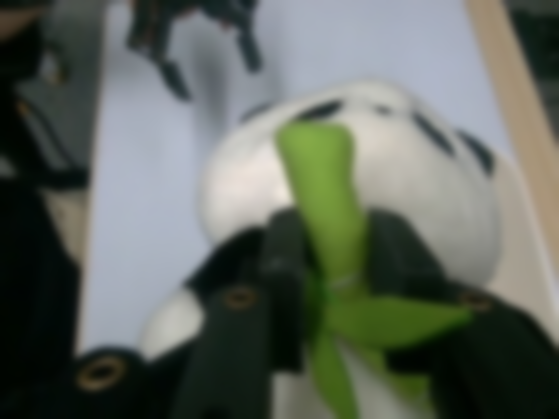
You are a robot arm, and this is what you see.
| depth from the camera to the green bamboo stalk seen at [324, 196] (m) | 0.105 |
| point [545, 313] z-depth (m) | 0.389 |
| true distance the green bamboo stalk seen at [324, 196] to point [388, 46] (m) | 0.486 |
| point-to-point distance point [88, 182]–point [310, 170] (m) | 0.602 |
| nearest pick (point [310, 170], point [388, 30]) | point [310, 170] |
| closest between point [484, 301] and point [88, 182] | point [484, 301] |
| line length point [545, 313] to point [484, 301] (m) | 0.414 |
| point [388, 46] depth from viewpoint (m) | 0.515 |
